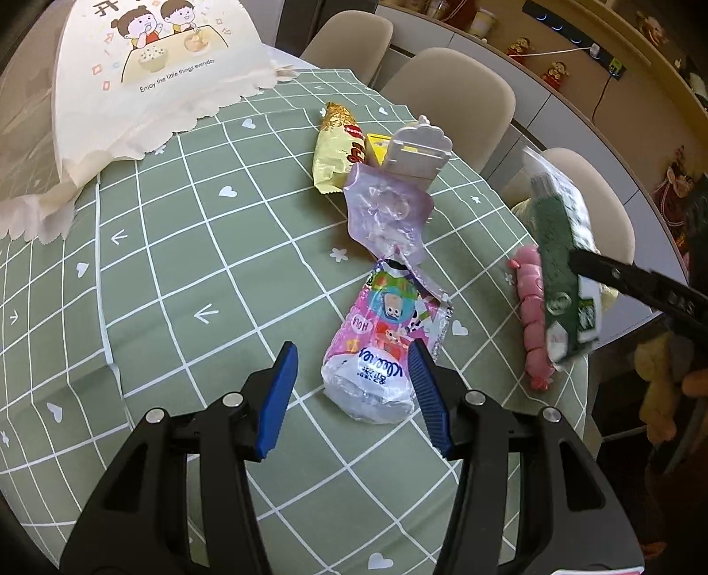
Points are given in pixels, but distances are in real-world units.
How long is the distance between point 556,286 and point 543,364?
0.072 m

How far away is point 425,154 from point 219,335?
0.206 m

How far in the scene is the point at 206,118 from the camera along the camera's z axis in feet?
0.784

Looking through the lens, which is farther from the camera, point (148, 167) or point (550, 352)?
point (148, 167)

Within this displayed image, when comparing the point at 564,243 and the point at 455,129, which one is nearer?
the point at 564,243

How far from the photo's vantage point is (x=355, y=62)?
2.805 ft

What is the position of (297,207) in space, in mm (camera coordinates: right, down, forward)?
(-42, -60, 207)

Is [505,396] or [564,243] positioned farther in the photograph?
[505,396]

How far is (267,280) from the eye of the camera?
0.170m

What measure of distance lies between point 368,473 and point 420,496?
41 mm

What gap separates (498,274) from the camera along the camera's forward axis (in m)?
0.239

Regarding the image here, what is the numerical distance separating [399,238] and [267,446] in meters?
0.176

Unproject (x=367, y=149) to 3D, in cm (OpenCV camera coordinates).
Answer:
(1.6, -12.8, 23.8)

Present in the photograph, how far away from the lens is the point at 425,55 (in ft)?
2.054

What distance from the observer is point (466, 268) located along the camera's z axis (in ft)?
0.748

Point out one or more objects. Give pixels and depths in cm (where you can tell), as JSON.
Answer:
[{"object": "pink sausage string", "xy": [532, 322]}, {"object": "green tablecloth", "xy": [177, 266], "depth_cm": 15.5}, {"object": "pink snack wrapper", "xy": [385, 350], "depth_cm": 15.6}, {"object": "large cloth food cover", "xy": [146, 80]}, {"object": "yellow snack bag", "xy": [336, 151], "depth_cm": 21.4}, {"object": "purple wrapper", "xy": [385, 215], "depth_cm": 20.3}]

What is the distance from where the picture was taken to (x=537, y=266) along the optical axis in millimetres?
225

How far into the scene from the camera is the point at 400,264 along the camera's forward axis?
0.616 feet
